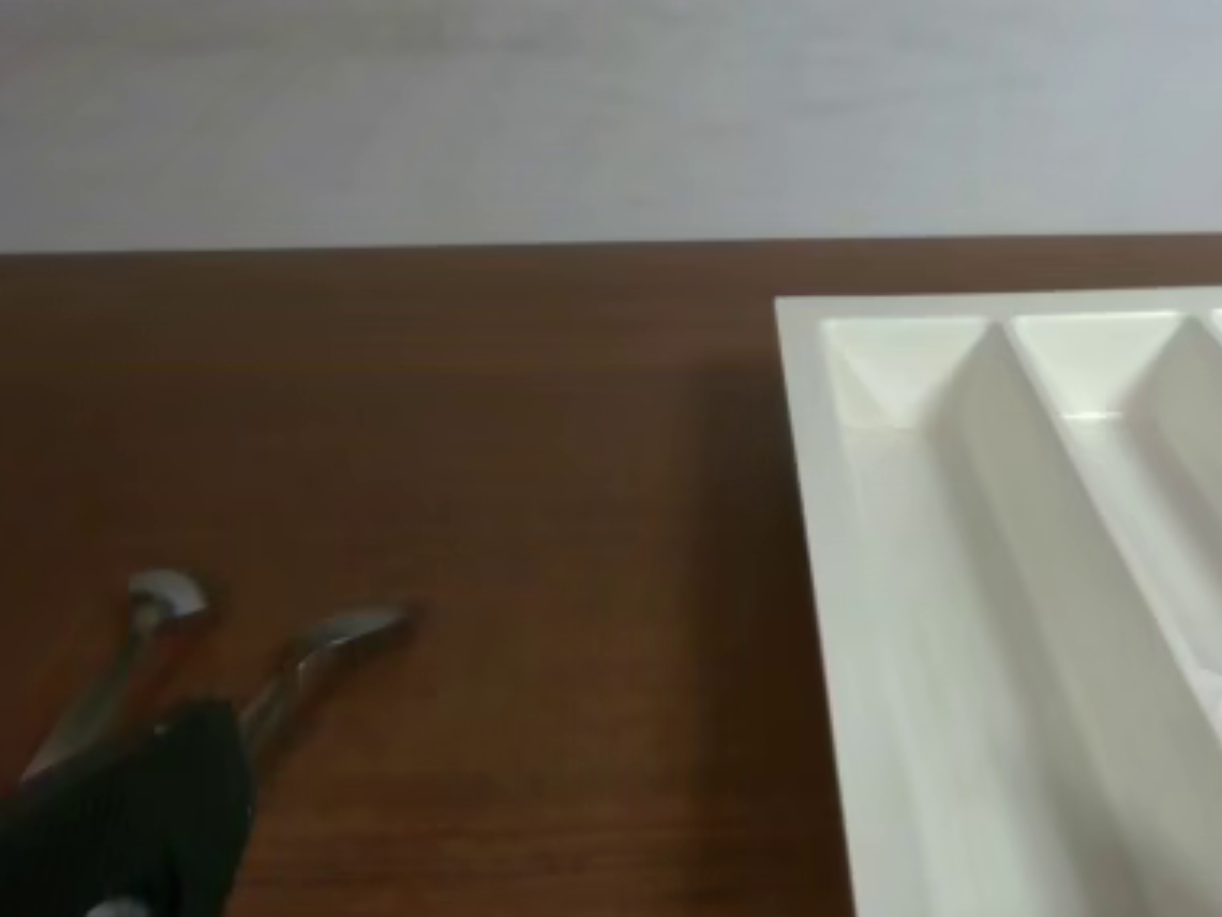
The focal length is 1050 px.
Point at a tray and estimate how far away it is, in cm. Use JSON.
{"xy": [1091, 545], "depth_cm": 31.9}
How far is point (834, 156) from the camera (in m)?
0.599
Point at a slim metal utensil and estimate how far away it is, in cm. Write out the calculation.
Pixel: (172, 600)
Edge pixels: (29, 764), (185, 572)
Apparent size = sqrt((185 - 29)**2 + (764 - 572)**2) = 247 px
Real size ~ 7.5 cm
Distance from the camera = focal length * real size / apparent size = 1050 * 7.5 / 247 = 31.9 cm
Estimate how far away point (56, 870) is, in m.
0.070
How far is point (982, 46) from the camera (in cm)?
57.3
